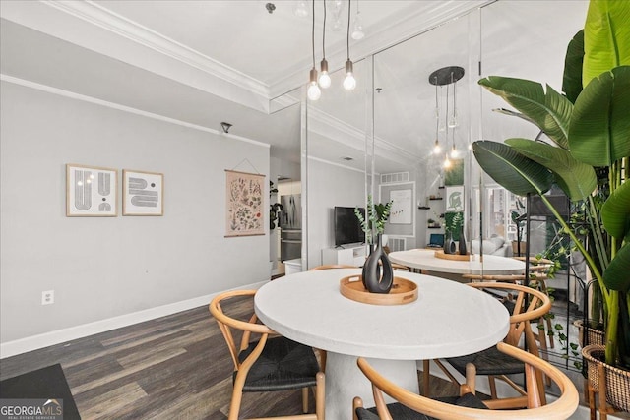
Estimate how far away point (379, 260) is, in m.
1.36
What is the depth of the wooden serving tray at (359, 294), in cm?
132.4
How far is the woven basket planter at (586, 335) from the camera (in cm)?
127.5
